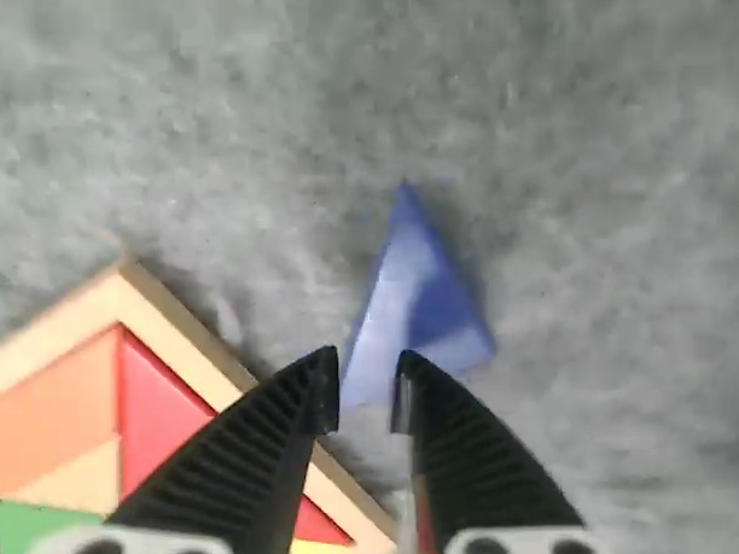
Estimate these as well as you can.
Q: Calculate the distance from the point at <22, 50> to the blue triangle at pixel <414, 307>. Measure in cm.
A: 10.2 cm
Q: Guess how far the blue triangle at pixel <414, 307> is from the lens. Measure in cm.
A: 13.4 cm
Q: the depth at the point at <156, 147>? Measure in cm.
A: 12.3 cm
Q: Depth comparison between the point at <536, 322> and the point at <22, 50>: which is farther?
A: The point at <536, 322>
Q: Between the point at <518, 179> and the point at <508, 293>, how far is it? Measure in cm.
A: 2.9 cm
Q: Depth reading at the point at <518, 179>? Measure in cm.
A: 12.1 cm
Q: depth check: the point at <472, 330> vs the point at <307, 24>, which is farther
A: The point at <472, 330>
